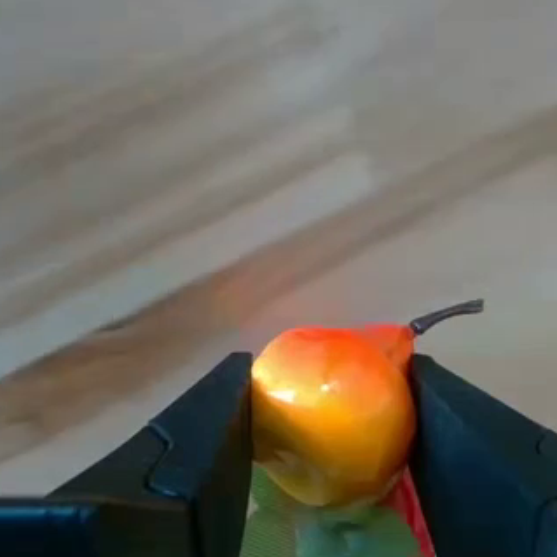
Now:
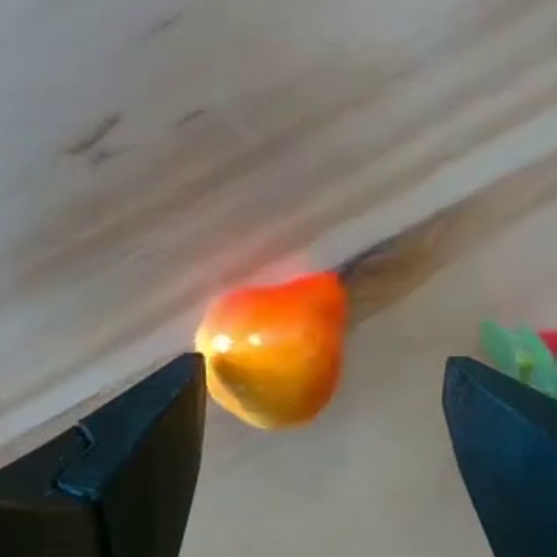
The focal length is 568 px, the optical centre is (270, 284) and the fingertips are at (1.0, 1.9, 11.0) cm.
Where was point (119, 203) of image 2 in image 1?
out of view
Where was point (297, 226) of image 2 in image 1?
[2, 299]
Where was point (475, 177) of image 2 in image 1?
[232, 244]
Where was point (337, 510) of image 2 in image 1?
out of view
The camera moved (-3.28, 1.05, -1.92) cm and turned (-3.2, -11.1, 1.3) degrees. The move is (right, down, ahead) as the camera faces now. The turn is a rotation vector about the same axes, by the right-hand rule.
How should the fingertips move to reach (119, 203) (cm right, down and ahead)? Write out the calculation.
In image 1: out of view, so can't triangulate
Estimated depth ≈ 12.2 cm
Right of the camera = (x - centre x) · depth / focal length = (119 - 270) · 12.2 / 568 = -3.2 cm
Down from the camera = (y - centre y) · depth / focal length = (203 - 284) · 12.2 / 568 = -1.7 cm
From the fingertips = (right, down, depth) - fingertips = (-3.2, -1.7, 12.2) - (1.0, 1.9, 11.0) = (-4.2, -3.6, 1.2) cm
Between the fingers? no
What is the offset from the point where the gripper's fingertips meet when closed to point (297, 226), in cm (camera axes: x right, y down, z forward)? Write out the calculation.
In image 1: (2, 299)
Lens distortion: small
Corrected for the turn = (2, 299) rotated by (3.2, 11.1, -1.3) degrees = (127, 272)
Disparity in x = 127 - 297 = -170 px
Pixels from centre = 127 - 270 = -143 px
Depth = (focal length · move right - pixels from centre · move ahead) / disparity = (568 · (-3.28) - (-143) · (-1.92)) / (-170) = (-1863.04 - 274.56) / (-170) = -2137.6 / (-170) = 12.6 cm
Right of the camera = (x - centre x) · depth / focal length = (297 - 270) · 12.6 / 568 = 0.6 cm
Down from the camera = (y - centre y) · depth / focal length = (226 - 284) · 12.6 / 568 = -1.3 cm
From the fingertips = (right, down, depth) - fingertips = (0.6, -1.3, 12.6) - (1.0, 1.9, 11.0) = (-0.4, -3.2, 1.6) cm
Between the fingers? no
